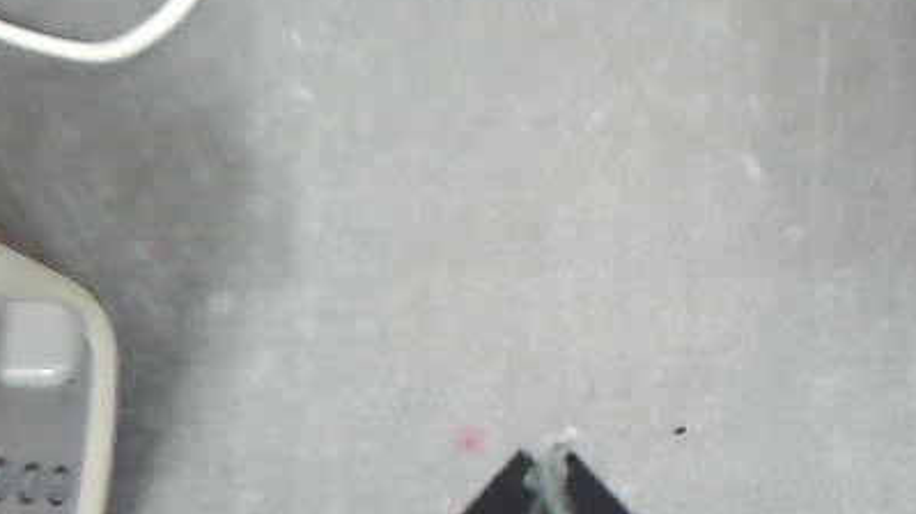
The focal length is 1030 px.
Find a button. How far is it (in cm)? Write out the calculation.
Pixel: (28, 340)
Opposite edges: (18, 301), (18, 386)
Span in pixels = 386 - 301 = 85 px
Physical span ≈ 2.6 cm
Depth = focal length * physical span / span in pixels = 1030 * 2.6 / 85 = 31.5 cm
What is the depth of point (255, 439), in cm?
44.3
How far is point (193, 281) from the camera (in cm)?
45.9
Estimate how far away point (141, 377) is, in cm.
44.9
